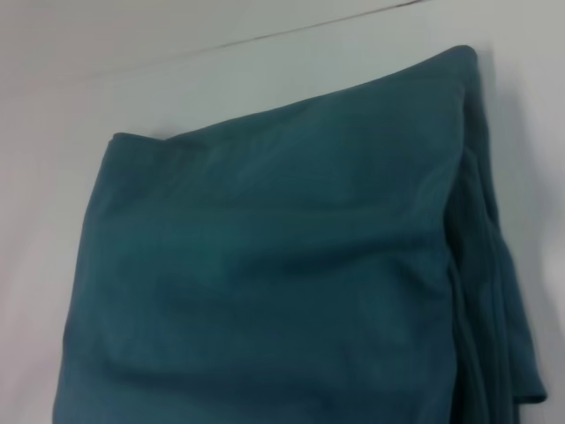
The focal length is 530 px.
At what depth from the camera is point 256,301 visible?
11.03 inches

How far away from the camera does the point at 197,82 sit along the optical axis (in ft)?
1.33

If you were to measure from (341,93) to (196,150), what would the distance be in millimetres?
107

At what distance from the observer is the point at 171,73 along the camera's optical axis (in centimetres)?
42.3

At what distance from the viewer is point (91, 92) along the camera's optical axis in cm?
46.9

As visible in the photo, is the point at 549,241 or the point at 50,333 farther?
the point at 50,333

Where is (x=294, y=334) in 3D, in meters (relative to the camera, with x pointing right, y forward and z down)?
(0.003, 0.264, 0.059)

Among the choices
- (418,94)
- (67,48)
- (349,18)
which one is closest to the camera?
(418,94)

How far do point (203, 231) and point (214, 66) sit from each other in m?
0.15

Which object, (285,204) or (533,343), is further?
(285,204)

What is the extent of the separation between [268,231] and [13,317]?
240 millimetres

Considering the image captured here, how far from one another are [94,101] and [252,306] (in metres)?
0.28

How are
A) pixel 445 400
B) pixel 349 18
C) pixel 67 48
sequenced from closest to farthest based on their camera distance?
pixel 445 400 < pixel 349 18 < pixel 67 48

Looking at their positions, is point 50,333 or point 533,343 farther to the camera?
point 50,333

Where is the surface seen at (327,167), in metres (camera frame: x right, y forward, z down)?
(0.022, 0.297, -0.026)

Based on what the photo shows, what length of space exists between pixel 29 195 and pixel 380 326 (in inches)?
13.38

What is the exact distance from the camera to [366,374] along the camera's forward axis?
245 mm

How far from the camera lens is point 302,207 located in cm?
29.3

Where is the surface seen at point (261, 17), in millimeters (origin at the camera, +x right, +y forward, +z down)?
(-19, 396, -145)

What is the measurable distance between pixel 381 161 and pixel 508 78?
0.08 metres

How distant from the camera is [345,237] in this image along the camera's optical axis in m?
0.27

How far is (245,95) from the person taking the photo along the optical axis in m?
0.37

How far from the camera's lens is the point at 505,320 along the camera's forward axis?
0.24 meters
